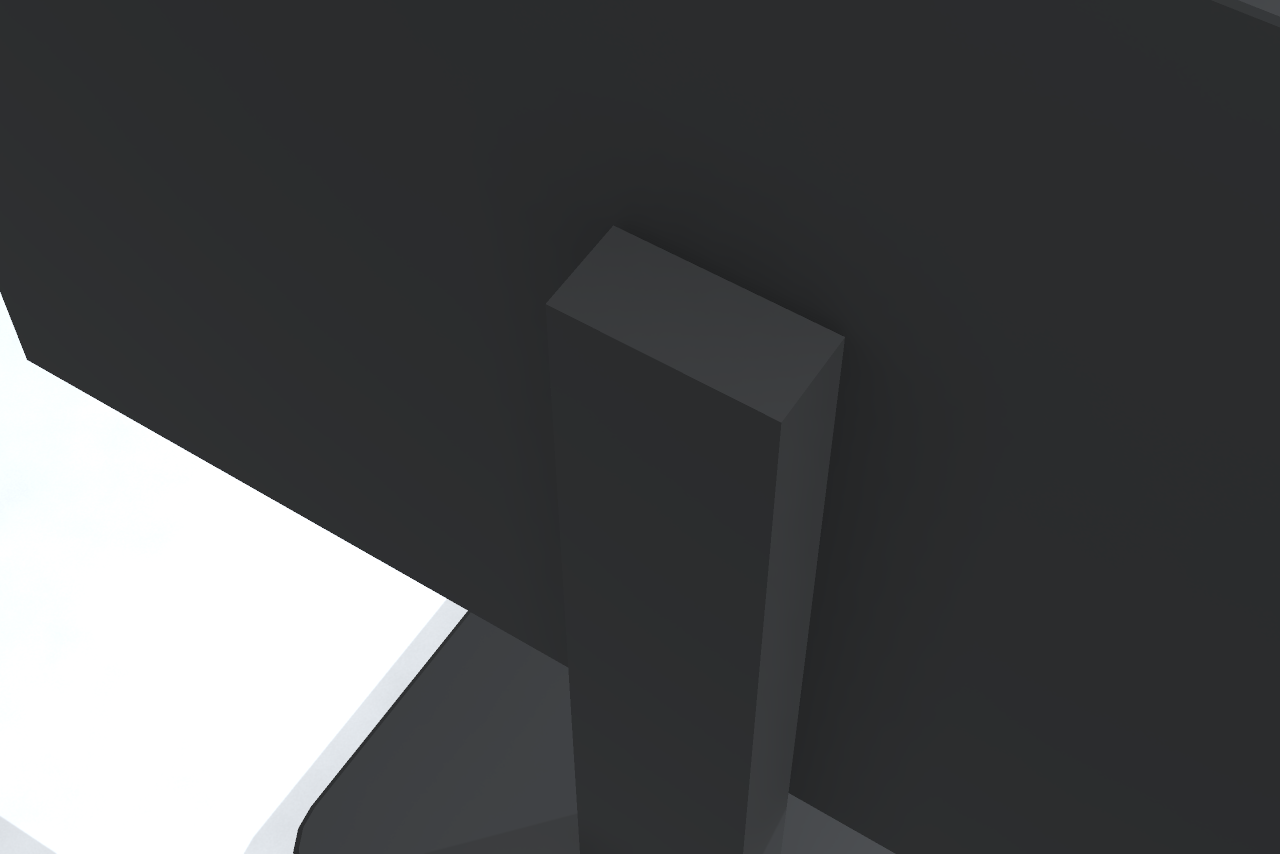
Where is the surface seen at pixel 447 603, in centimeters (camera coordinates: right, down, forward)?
(-6.5, 6.0, 70.0)

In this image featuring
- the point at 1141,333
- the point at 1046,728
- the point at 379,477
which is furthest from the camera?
the point at 379,477

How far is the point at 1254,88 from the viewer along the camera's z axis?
31.1 centimetres

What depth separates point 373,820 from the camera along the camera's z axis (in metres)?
0.643

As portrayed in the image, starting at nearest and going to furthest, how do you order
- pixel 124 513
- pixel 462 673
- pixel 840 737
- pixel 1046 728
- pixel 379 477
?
pixel 1046 728
pixel 840 737
pixel 379 477
pixel 462 673
pixel 124 513

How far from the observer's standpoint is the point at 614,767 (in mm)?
565

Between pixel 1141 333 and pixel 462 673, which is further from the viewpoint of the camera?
pixel 462 673

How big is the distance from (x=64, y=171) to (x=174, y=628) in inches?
7.64

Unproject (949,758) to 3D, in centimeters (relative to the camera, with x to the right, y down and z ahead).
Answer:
(7.7, 8.2, 51.2)

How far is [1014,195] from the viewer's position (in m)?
0.357

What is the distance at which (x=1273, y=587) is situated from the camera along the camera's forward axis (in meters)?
0.393

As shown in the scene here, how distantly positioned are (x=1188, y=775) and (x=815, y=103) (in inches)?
7.25

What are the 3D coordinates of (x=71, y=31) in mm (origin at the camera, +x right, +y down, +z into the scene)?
(-138, -96, 501)

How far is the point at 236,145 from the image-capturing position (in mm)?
495

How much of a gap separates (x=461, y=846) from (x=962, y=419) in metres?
0.288

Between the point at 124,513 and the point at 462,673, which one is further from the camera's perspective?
the point at 124,513

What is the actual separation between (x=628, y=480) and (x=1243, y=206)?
161 millimetres

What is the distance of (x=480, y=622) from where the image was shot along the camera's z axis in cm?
68.4

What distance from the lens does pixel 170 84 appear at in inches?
19.38

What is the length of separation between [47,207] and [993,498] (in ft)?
0.968

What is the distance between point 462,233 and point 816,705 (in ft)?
0.518

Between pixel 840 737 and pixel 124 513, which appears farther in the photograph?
pixel 124 513

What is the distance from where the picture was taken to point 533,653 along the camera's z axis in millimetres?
677
